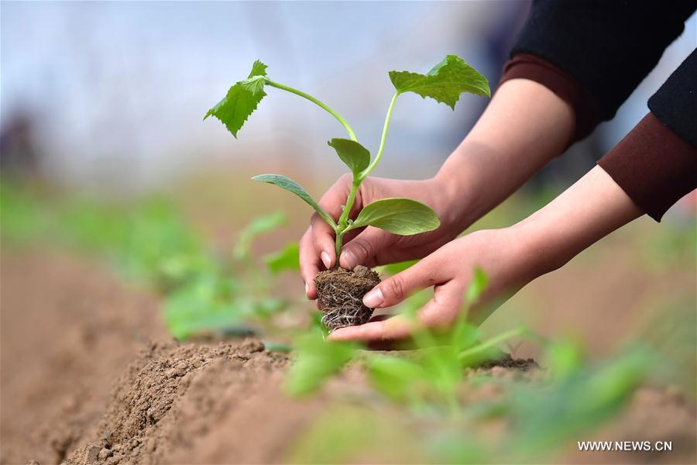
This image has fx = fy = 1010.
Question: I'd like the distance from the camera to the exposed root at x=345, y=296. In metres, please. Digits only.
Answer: 0.742

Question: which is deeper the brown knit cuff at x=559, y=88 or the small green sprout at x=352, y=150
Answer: brown knit cuff

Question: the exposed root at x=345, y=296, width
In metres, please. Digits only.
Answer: 0.048

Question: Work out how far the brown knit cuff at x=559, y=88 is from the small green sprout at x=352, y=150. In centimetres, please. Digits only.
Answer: 23.2

